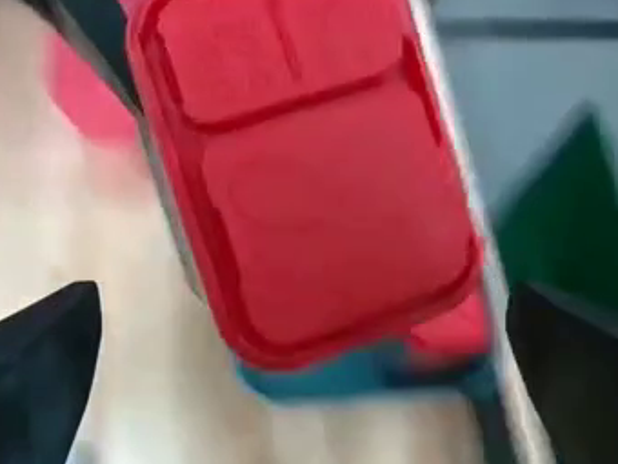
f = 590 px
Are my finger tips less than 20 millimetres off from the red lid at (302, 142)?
Nope
